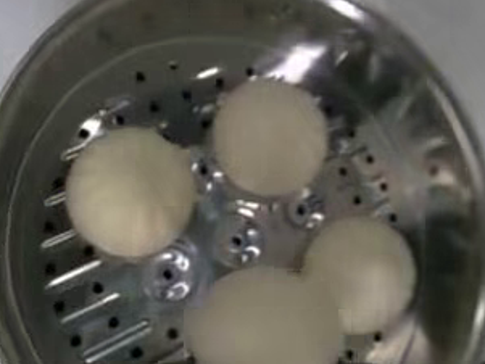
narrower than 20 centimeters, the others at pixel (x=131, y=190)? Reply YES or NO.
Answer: YES
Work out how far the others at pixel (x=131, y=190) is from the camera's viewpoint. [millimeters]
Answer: Depth: 288 millimeters.
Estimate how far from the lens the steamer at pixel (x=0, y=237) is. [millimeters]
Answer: The steamer at pixel (x=0, y=237) sits about 282 millimeters away.
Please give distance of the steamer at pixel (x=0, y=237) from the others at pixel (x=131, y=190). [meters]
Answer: It comes to 0.07 meters.
